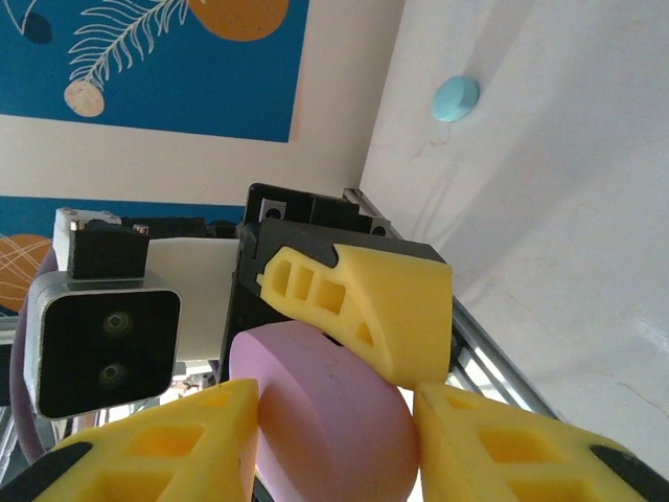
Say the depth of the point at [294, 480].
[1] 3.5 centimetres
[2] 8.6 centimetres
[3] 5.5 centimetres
[2] 8.6 centimetres
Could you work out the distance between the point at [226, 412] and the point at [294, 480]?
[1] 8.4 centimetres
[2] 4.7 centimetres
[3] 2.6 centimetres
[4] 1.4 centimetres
[3] 2.6 centimetres
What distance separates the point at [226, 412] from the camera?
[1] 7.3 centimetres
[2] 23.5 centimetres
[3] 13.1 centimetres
[1] 7.3 centimetres
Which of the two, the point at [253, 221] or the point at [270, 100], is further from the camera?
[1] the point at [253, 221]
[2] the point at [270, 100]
[2] the point at [270, 100]
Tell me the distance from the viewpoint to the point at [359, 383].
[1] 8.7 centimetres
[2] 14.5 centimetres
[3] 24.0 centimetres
[1] 8.7 centimetres
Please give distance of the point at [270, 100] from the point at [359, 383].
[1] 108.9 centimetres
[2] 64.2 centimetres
[2] 64.2 centimetres
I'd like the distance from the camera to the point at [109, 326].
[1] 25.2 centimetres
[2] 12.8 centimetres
[2] 12.8 centimetres
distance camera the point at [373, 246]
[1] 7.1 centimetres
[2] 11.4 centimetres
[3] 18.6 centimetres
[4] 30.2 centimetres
[2] 11.4 centimetres
